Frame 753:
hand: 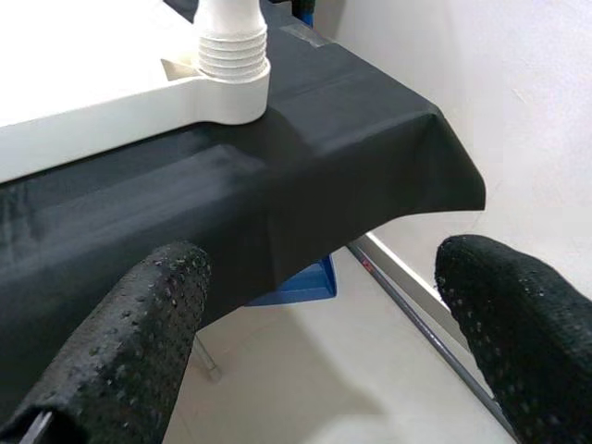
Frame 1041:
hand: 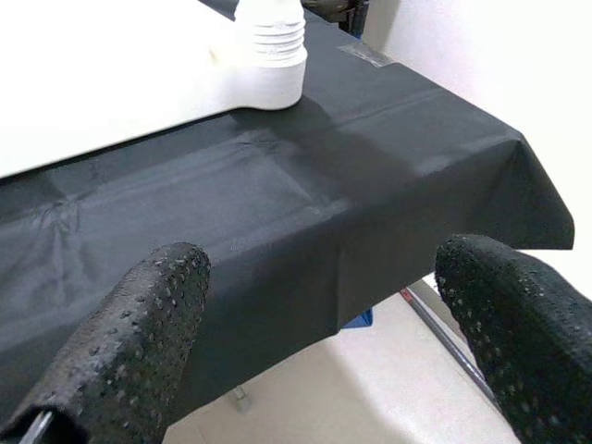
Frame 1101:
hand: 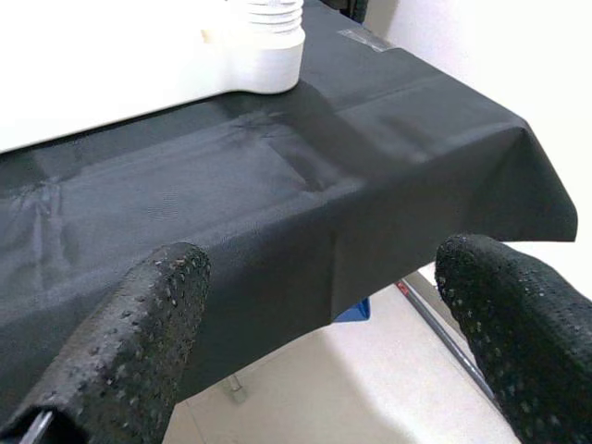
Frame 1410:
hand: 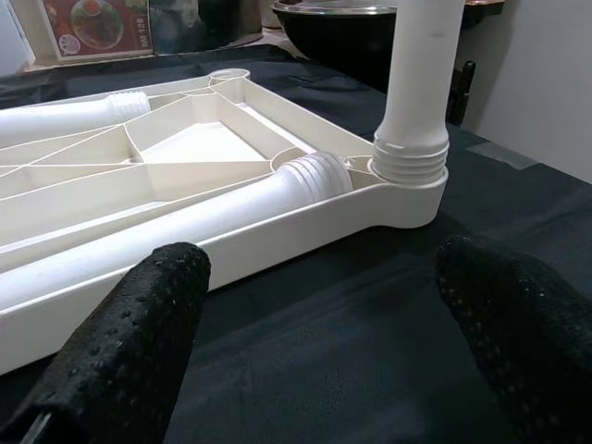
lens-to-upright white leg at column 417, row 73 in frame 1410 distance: 0.220 metres
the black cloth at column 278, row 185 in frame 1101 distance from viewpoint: 0.236 metres
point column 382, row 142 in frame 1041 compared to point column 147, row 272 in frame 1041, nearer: point column 147, row 272 in frame 1041
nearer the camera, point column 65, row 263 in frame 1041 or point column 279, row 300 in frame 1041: point column 65, row 263 in frame 1041
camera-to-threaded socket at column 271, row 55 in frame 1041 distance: 0.269 metres
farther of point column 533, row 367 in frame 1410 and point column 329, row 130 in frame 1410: point column 329, row 130 in frame 1410
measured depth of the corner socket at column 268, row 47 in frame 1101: 0.267 metres
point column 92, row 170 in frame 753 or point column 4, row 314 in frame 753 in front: point column 4, row 314 in frame 753
